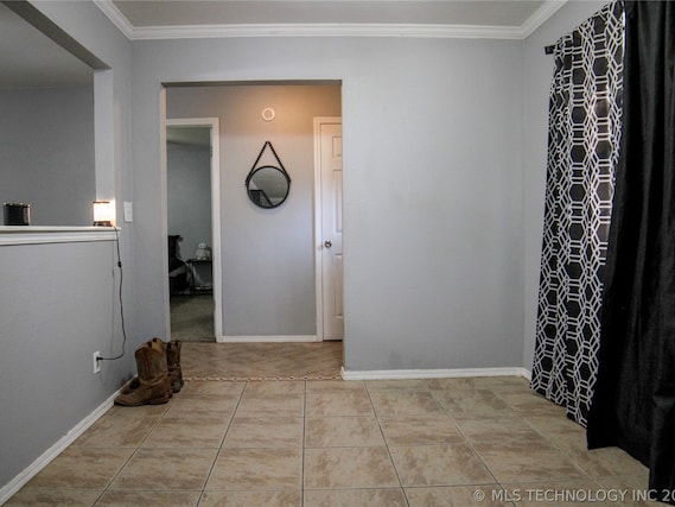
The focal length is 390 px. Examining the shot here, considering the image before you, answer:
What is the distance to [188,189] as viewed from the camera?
708 cm

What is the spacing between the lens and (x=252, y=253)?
3.72 m

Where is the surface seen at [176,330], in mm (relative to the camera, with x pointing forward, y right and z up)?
(4149, -1756, -837)

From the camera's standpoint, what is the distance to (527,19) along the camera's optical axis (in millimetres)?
2634

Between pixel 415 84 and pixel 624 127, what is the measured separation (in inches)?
52.8

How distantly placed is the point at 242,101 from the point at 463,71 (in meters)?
2.00

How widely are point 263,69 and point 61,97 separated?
244 centimetres

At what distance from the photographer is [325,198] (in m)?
3.71

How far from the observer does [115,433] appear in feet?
6.52

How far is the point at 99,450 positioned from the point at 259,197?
241 centimetres

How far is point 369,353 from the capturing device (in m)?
2.77

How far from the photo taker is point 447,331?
110 inches

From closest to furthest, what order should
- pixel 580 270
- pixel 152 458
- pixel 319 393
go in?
pixel 152 458 → pixel 580 270 → pixel 319 393

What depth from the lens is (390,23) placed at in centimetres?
263

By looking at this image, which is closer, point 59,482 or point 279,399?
point 59,482

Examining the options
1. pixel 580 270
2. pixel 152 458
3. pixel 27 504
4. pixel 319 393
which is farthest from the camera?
pixel 319 393

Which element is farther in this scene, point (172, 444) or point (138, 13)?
point (138, 13)

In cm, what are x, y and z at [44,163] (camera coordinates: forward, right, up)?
(369, -287, 88)

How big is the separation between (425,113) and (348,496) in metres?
2.35

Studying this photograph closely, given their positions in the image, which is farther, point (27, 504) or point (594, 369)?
point (594, 369)

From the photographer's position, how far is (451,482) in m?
1.64

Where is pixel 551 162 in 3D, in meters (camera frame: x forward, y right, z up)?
(2.39, 1.28, 0.55)

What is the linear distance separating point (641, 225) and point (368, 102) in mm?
1730
